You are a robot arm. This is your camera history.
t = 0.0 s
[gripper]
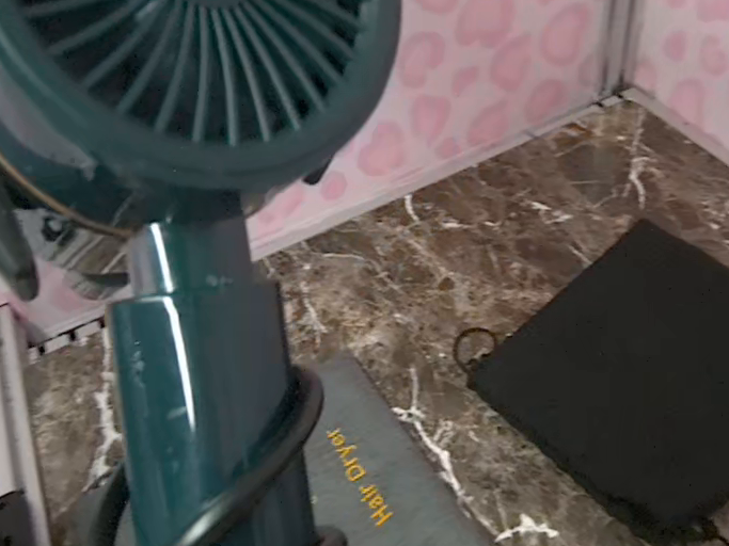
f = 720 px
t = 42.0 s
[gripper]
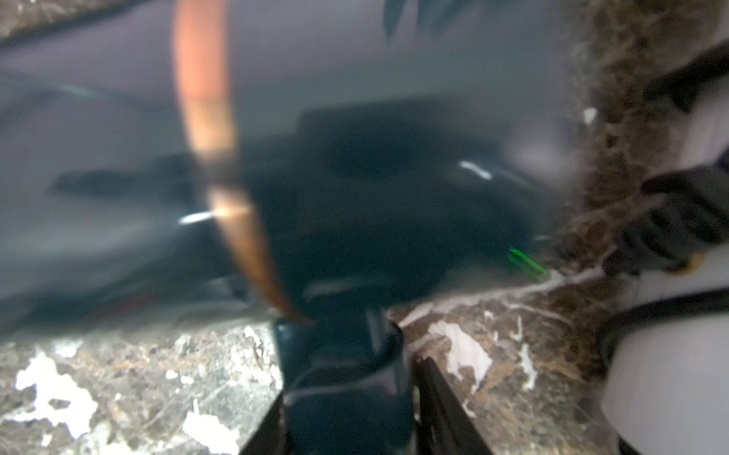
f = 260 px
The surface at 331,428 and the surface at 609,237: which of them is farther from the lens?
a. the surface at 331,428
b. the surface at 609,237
b

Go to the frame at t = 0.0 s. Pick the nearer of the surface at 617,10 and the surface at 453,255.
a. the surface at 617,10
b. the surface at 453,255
b

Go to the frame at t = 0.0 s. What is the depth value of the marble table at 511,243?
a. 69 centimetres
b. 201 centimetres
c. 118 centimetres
a

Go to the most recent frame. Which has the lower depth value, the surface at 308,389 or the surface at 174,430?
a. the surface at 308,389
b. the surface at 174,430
a

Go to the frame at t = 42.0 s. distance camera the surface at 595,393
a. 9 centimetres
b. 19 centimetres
a

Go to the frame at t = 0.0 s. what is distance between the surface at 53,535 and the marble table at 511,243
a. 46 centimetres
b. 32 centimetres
a

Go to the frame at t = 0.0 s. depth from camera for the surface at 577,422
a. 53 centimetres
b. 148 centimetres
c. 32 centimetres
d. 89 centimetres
a

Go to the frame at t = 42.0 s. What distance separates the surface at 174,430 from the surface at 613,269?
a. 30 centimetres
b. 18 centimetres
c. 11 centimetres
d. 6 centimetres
b

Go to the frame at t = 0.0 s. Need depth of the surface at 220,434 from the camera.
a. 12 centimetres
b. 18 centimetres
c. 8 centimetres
a

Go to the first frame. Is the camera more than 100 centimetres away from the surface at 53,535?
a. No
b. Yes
a

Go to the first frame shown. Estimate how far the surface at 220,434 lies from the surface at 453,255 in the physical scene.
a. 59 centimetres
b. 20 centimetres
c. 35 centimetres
a

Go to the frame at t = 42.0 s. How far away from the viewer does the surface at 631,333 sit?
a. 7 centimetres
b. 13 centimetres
a

